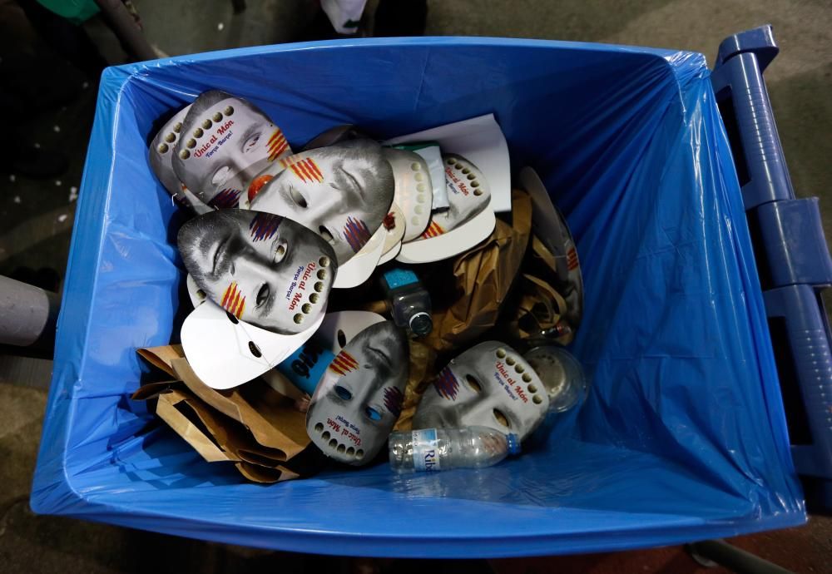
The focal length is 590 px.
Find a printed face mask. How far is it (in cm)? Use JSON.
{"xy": [260, 268], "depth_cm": 69.1}
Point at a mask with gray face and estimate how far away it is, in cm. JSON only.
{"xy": [359, 396], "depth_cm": 73.8}
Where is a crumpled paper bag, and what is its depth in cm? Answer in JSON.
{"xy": [233, 422], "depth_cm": 69.9}
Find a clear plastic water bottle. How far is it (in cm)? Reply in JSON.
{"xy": [449, 448], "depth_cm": 76.4}
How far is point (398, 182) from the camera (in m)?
0.77
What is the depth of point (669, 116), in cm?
70.1
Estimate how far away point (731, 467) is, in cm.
58.7
